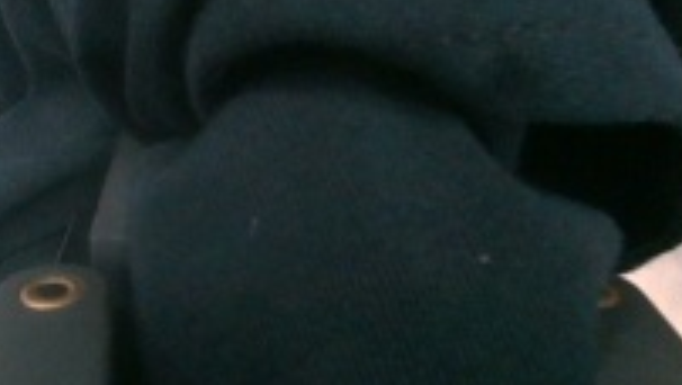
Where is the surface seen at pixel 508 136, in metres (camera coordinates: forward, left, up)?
(0.071, -0.015, 0.005)

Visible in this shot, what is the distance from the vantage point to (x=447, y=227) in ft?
0.22

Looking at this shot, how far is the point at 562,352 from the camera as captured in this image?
0.224 ft

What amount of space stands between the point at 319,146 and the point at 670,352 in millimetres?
39

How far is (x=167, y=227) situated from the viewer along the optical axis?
72 mm

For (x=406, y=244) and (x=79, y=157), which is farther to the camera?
(x=79, y=157)

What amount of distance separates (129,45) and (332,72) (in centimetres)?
2.5

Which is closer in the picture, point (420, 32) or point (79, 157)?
point (420, 32)

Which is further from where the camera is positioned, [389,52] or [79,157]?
[79,157]

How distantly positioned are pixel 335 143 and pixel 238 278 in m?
0.01

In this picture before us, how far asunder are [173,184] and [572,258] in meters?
0.04

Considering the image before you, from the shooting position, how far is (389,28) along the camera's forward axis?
0.213 feet

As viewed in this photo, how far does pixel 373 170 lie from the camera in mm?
66

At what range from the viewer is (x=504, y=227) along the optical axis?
0.222ft

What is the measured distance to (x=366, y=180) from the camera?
6.6cm

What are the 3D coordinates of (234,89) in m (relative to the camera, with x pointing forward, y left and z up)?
(0.074, 0.011, 0.010)

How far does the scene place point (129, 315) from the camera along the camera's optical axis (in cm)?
7.7

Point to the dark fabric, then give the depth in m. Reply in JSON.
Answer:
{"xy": [369, 28], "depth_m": 0.065}
